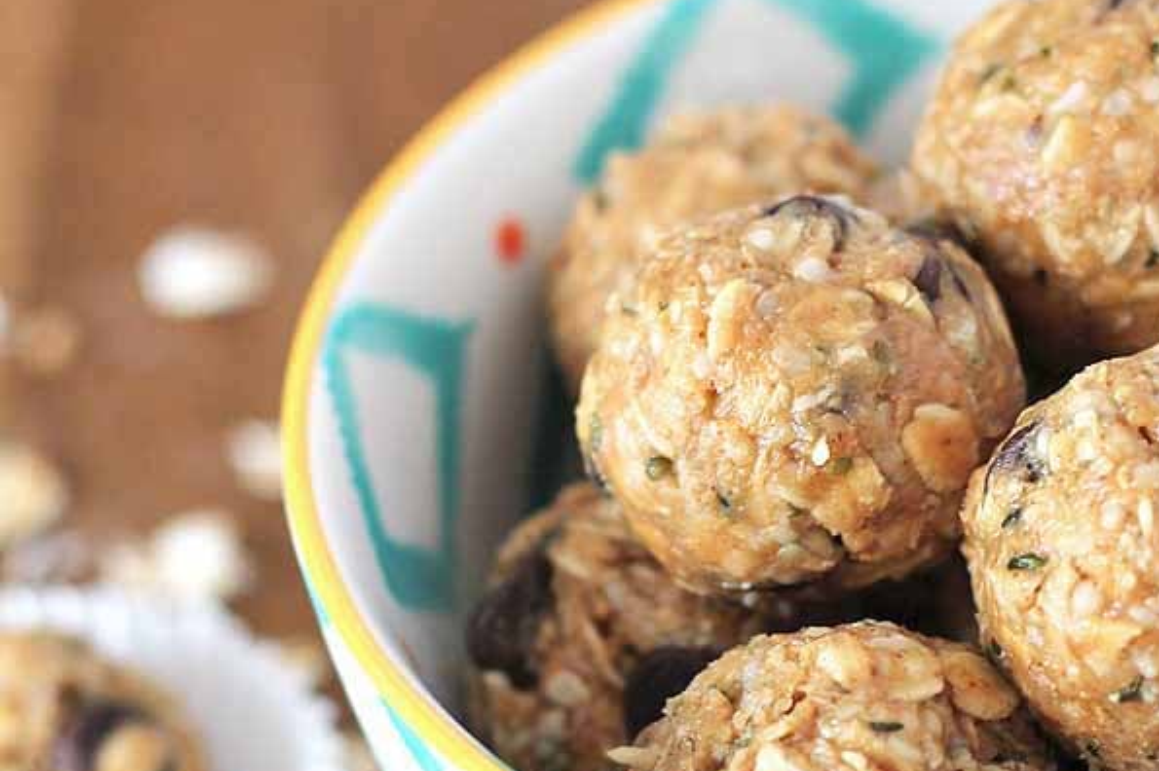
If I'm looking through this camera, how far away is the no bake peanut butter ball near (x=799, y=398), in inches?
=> Somewhere near 10.4 inches.
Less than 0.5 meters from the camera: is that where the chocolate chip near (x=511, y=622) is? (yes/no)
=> yes
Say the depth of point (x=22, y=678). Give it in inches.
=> Maybe 12.9 inches.
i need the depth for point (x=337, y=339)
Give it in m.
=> Close to 0.297 meters.
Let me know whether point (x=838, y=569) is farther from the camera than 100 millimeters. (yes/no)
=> yes
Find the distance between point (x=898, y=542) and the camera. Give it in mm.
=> I'd estimate 272 millimeters.
